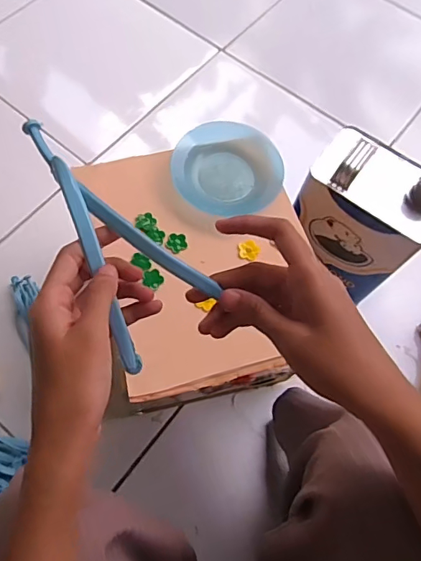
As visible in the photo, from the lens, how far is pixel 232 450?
0.688 meters

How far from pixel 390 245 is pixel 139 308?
404mm

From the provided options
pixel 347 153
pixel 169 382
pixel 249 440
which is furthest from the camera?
pixel 249 440

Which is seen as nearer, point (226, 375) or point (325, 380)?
point (325, 380)

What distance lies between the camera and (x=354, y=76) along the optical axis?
2060 mm

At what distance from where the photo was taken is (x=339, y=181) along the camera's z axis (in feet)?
1.948

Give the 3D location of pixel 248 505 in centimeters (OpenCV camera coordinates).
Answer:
(4.8, 29.4, 65.8)

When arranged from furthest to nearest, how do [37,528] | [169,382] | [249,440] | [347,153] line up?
1. [249,440]
2. [347,153]
3. [169,382]
4. [37,528]

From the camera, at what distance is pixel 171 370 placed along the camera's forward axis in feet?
1.561

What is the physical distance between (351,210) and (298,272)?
1.153 feet

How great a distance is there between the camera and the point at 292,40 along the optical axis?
2092 mm

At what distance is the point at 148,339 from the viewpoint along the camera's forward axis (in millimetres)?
478

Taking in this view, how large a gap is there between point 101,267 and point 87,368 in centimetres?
6.6

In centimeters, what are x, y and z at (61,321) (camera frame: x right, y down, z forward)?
(-8.4, 2.3, 26.6)

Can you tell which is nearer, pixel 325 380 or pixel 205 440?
pixel 325 380

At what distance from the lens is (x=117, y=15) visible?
40.54 inches

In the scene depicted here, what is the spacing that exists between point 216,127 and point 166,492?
18.85 inches

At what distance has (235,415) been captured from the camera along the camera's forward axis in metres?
0.704

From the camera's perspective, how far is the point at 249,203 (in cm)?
55.3

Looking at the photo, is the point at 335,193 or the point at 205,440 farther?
the point at 205,440

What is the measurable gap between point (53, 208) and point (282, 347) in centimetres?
58.3

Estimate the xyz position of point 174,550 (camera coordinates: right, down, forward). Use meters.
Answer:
(-0.028, 0.199, 0.369)

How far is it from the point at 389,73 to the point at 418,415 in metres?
2.001
